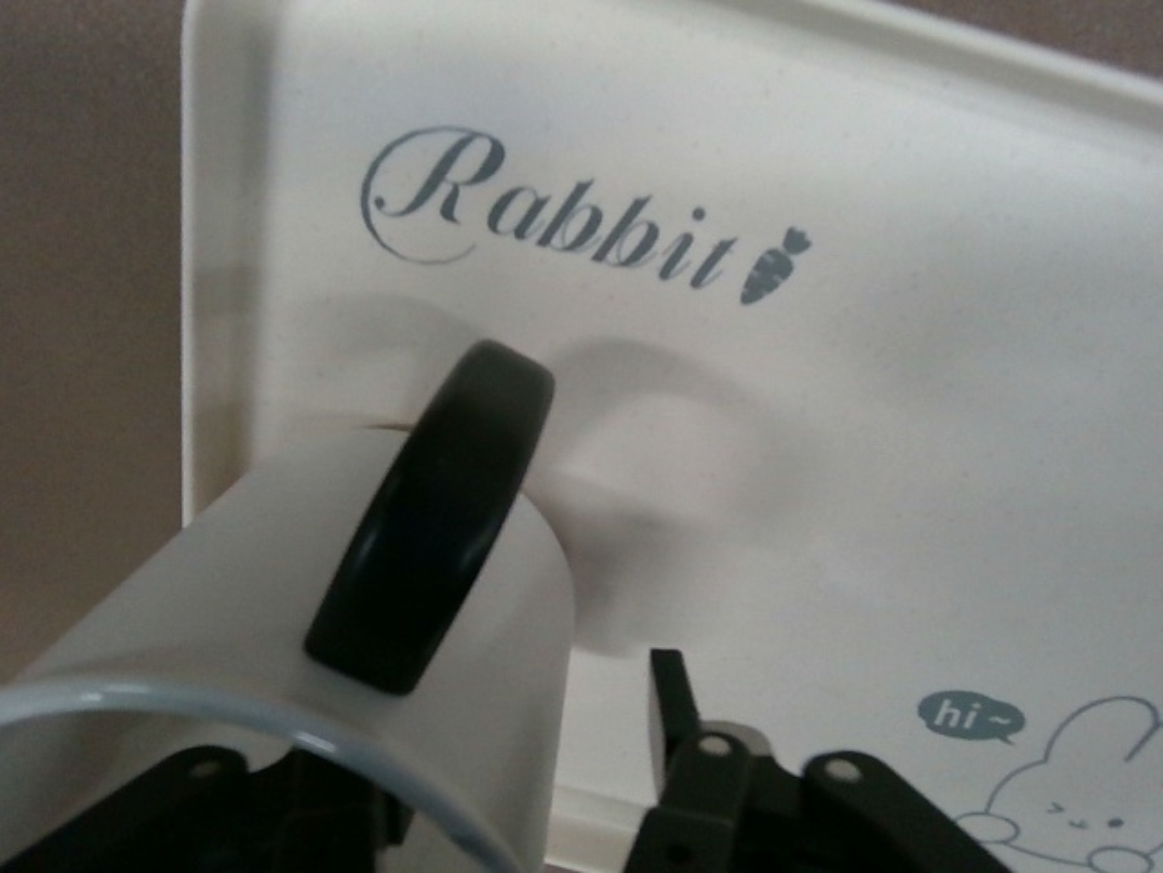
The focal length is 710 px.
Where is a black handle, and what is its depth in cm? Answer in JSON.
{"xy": [426, 535], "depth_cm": 8.5}
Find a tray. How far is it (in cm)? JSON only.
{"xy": [825, 255], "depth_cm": 13.4}
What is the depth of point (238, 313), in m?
0.147
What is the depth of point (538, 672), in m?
0.124
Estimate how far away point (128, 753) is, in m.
0.131
